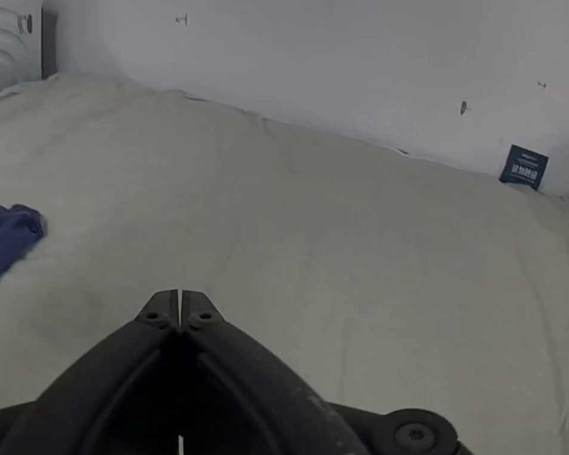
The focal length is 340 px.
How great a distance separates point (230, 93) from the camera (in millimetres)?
1068

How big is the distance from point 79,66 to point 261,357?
1.49 m

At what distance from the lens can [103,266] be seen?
0.36 m

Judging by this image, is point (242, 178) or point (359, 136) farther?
point (359, 136)

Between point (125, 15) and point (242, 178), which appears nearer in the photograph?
point (242, 178)

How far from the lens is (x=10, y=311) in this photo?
26.7 centimetres

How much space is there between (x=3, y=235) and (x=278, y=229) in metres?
0.38

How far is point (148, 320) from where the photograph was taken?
0.09 meters

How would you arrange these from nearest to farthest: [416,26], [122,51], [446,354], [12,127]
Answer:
[446,354] < [12,127] < [416,26] < [122,51]

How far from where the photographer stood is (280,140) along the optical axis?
0.84 m

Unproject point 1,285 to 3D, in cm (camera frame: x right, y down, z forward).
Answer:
(-29.7, 8.4, 28.1)

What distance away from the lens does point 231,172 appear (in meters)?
0.64

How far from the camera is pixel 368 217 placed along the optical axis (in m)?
0.61

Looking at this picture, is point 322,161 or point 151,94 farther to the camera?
point 151,94

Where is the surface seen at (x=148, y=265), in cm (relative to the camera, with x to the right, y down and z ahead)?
(-15.9, 5.0, 38.6)

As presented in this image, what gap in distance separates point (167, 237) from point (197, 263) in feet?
0.20

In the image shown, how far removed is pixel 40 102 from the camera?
691 mm

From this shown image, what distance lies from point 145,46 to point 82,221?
92.1 cm

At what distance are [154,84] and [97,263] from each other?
0.96 meters

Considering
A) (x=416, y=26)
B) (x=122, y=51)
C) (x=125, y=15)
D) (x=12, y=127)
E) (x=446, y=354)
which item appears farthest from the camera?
(x=122, y=51)

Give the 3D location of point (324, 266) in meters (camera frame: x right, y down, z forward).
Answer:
(0.056, 0.053, 0.473)

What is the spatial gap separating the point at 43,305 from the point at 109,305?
0.236ft

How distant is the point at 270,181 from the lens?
25.45 inches
